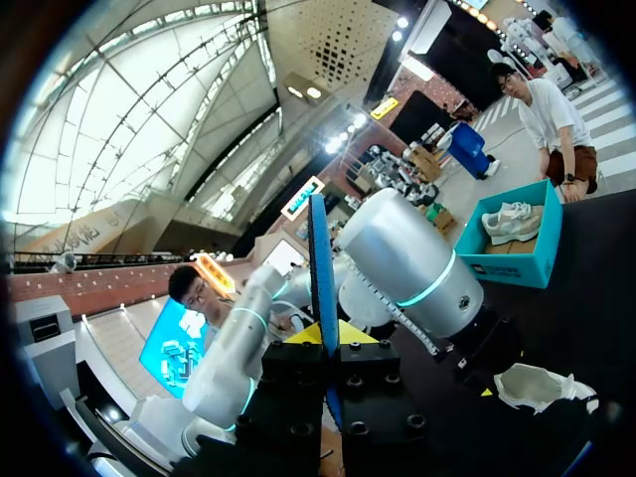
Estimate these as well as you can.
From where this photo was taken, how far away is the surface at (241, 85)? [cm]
Roughly 389.9 cm from the viewpoint.
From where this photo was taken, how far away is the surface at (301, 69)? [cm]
Roughly 489.9 cm from the viewpoint.
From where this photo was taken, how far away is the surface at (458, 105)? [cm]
Roughly 478.1 cm from the viewpoint.
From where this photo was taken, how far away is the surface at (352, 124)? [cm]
Roughly 613.8 cm from the viewpoint.
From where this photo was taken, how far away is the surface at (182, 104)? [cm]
Roughly 287.0 cm from the viewpoint.
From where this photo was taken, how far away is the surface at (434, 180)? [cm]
Roughly 474.4 cm from the viewpoint.
